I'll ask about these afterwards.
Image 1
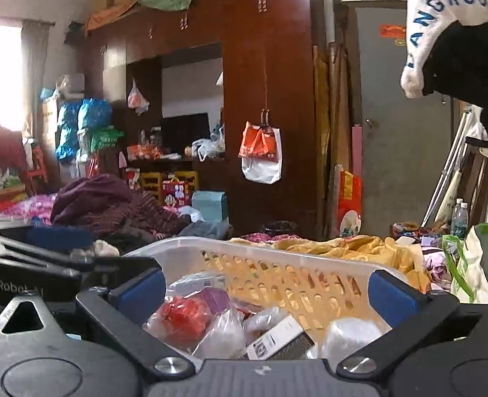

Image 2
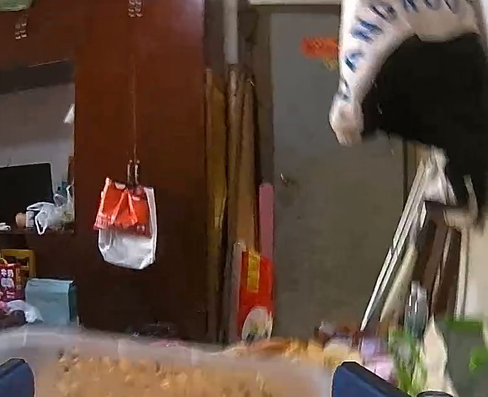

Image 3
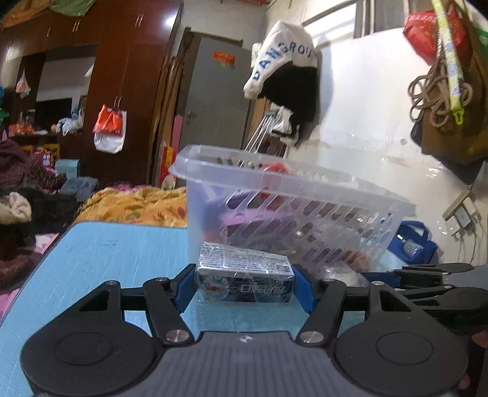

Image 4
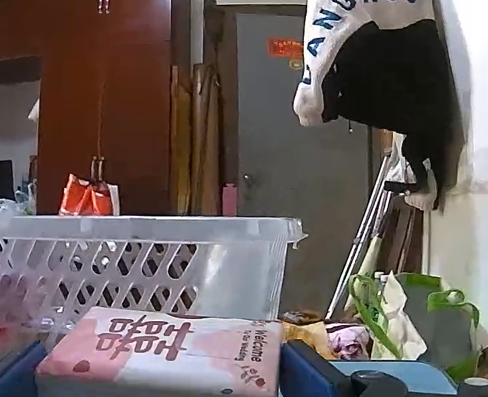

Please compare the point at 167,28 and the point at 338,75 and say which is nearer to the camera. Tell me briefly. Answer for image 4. It's the point at 338,75.
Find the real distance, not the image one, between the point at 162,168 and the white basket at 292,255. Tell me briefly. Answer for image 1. ~285 cm
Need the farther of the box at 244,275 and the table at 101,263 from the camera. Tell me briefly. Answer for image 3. Looks like the table.
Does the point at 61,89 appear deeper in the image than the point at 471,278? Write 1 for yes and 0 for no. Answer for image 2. 1
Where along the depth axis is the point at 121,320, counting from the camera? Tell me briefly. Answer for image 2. 253 cm.
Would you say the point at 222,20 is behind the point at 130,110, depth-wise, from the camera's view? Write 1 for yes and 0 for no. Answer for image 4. 1
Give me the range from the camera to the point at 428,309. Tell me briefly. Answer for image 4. Its depth is about 82 cm.
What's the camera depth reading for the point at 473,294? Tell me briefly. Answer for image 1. The depth is 55 cm.
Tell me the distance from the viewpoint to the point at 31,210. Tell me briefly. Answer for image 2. Roughly 274 cm from the viewpoint.
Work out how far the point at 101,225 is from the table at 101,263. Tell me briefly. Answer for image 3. I get 10 cm.
